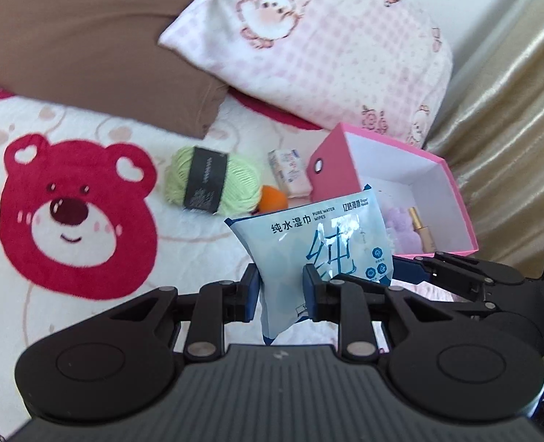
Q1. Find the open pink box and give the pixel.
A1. (332, 168)

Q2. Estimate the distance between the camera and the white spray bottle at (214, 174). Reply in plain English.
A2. There isn't a white spray bottle in this view.

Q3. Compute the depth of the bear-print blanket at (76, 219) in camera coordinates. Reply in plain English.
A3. Roughly 0.262 meters from the viewpoint.

